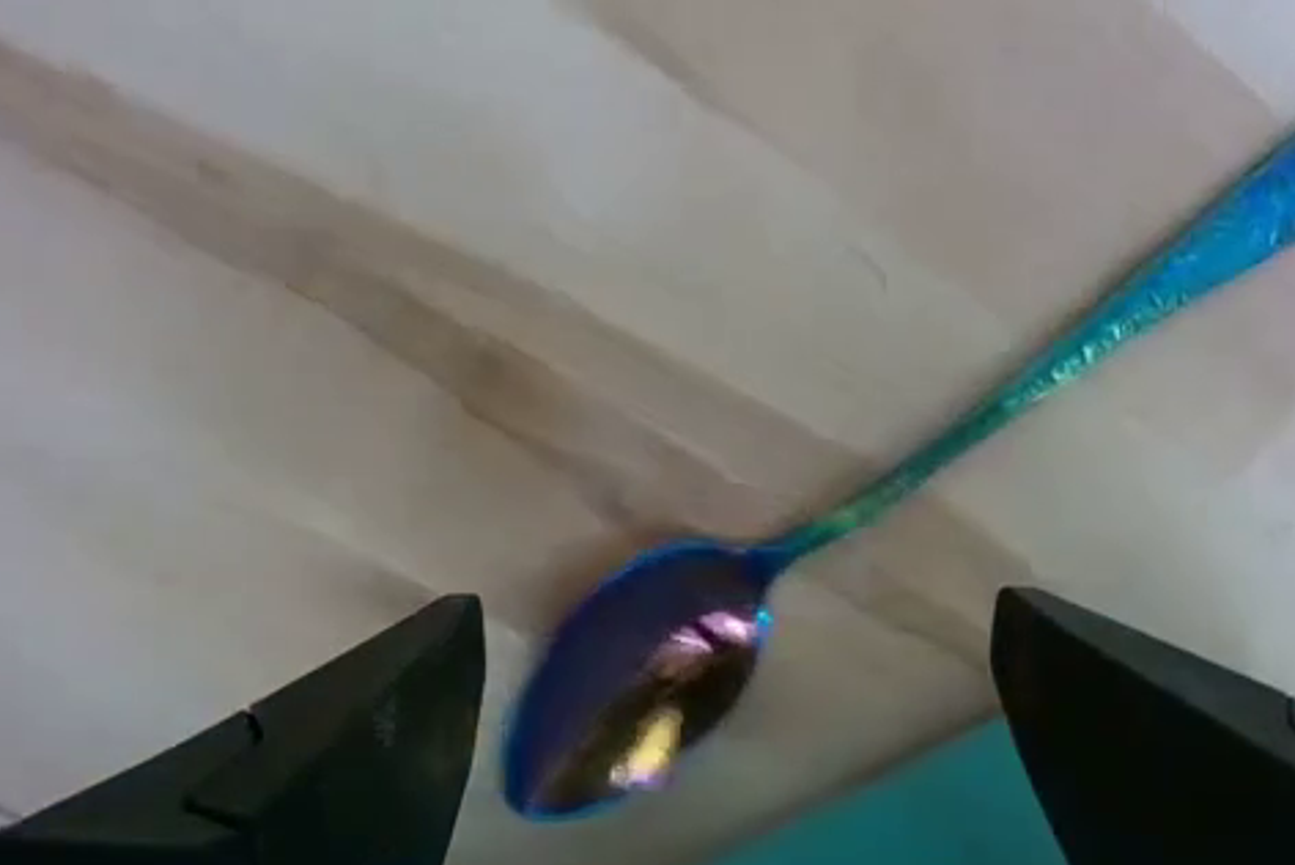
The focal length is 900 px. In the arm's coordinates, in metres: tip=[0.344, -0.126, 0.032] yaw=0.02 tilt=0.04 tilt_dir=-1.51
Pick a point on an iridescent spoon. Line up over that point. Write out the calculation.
Iridescent spoon: pixel (956, 451)
Spot straight below the gripper: (738, 481)
Error right in the picture ≈ 0.037 m
Error up in the picture ≈ 0.006 m
Picture right, in the arm's axes = (cos(yaw), sin(yaw)) = (cos(0.02), sin(0.02)) = (1.000, 0.020)
Picture up, in the arm's axes = (-sin(yaw), cos(yaw)) = (-0.020, 1.000)
Move = error right × picture right + error up × picture up = 0.037 × (1.000, 0.020) + 0.006 × (-0.020, 1.000) = (0.037, 0.007) m
Goal = tip + move = (0.344, -0.126) + (0.037, 0.007) = (0.381, -0.119) m
Length of the move = √(0.037² + 0.007²) = 0.038 m
Lined up to begin with (within 0.02 m)? 0.038 ≥ 0.02, so no
